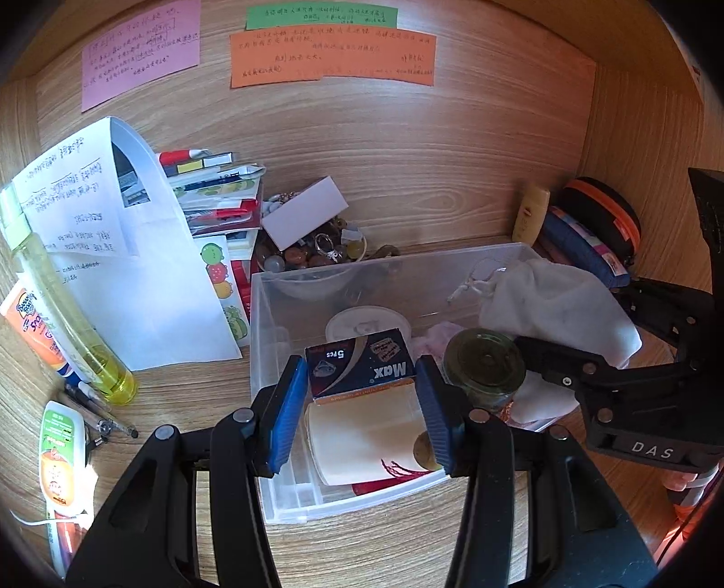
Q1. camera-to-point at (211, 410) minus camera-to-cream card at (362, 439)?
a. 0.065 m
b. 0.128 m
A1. a

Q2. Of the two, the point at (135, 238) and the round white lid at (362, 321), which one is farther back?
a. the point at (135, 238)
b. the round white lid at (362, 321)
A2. b

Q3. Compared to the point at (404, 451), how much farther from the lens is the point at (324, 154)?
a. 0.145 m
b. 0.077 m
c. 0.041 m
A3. a

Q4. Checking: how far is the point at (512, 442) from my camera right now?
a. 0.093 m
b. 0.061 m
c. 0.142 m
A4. b

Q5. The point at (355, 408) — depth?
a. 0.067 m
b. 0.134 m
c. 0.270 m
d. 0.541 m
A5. b

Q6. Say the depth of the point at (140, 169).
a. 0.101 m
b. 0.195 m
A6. a

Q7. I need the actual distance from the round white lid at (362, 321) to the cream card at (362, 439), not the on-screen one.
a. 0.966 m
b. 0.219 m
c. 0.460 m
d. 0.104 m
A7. d

